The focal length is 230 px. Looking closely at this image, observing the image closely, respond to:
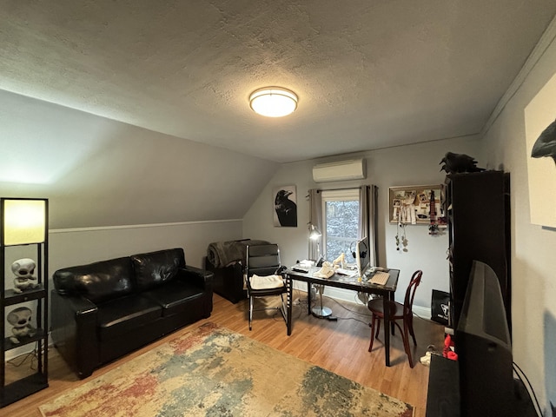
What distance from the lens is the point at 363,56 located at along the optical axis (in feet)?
4.38

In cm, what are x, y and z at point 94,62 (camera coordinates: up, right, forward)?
(85, -107, 136)

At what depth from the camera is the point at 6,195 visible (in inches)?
88.7

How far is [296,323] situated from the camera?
3.13m

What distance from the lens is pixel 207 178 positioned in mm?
3680

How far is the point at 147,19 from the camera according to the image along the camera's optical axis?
1053mm

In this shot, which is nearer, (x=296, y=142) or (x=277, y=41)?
(x=277, y=41)

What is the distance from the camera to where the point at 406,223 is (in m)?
3.27

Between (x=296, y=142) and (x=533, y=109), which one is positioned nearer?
(x=533, y=109)

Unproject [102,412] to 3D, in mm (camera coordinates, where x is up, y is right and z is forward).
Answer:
(-1566, -1346, 1784)

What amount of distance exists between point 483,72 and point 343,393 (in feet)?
8.53

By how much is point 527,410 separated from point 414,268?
7.95 ft

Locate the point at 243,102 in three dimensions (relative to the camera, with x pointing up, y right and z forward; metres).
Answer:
(0.86, -0.28, 1.88)

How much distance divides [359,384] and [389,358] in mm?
491

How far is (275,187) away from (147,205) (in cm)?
228

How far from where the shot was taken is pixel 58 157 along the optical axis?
223 cm

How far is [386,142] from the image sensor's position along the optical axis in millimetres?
3174

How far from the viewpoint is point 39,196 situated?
2447 mm

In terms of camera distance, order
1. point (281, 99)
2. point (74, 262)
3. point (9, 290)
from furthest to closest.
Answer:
point (74, 262) > point (9, 290) > point (281, 99)

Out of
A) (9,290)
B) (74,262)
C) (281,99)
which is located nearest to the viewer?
(281,99)

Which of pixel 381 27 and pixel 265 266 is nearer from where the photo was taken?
pixel 381 27

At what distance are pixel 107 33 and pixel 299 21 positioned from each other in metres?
0.93

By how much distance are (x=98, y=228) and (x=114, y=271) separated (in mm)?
679
